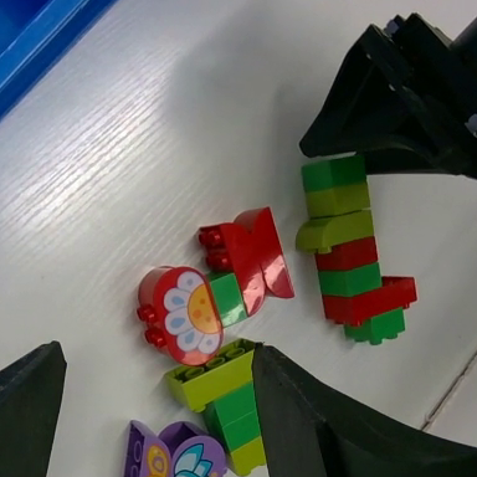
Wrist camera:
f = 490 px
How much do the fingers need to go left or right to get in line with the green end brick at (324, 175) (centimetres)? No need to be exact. 11 centimetres to the right
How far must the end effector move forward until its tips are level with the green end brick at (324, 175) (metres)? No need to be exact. around 0.20 metres
